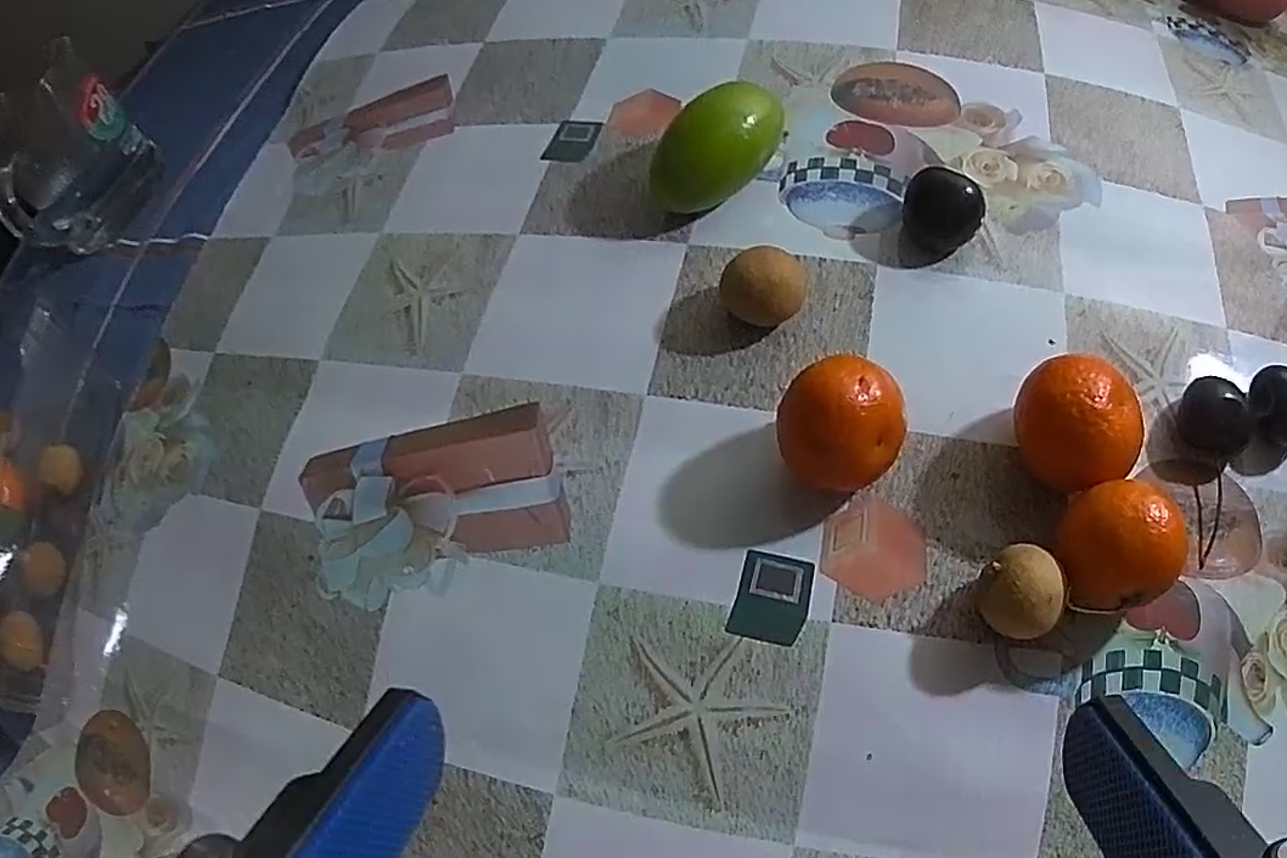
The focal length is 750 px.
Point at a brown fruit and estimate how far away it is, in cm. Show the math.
Pixel: (764, 281)
Edge pixels: (719, 287), (805, 287)
Apparent size = 805 - 719 = 86 px
Real size: about 2.7 cm
Distance from the camera = focal length * real size / apparent size = 750 * 2.7 / 86 = 23.5 cm
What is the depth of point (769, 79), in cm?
29.0
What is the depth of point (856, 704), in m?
0.20
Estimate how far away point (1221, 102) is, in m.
0.28
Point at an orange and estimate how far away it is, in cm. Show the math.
Pixel: (838, 419)
Edge pixels: (814, 485), (867, 360)
Apparent size = sqrt((867 - 814)^2 + (485 - 360)^2) = 136 px
Real size: about 3.7 cm
Distance from the camera = focal length * real size / apparent size = 750 * 3.7 / 136 = 20.4 cm
